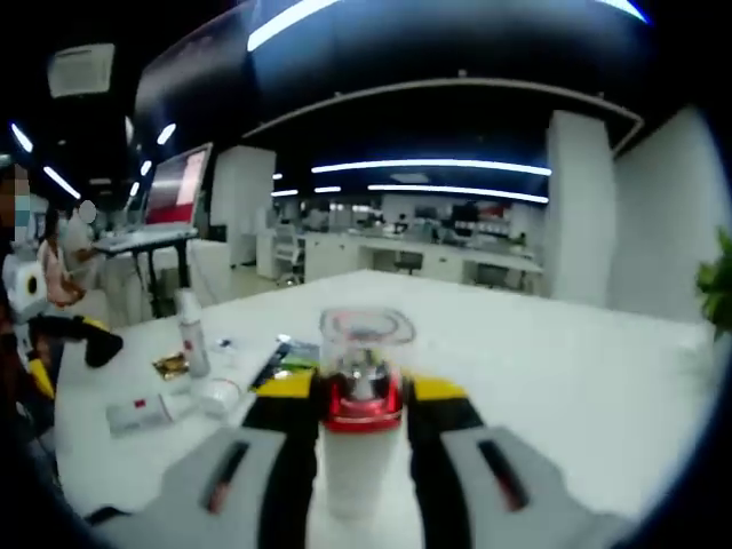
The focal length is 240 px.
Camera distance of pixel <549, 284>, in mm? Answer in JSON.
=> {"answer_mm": 2019}
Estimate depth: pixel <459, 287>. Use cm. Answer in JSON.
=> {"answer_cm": 89.1}
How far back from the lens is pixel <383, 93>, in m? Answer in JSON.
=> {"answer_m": 2.485}
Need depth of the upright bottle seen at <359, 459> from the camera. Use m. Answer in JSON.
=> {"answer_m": 0.096}
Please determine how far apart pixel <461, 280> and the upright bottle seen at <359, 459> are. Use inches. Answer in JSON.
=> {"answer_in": 92.0}
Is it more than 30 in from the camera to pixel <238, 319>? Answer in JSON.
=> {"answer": false}
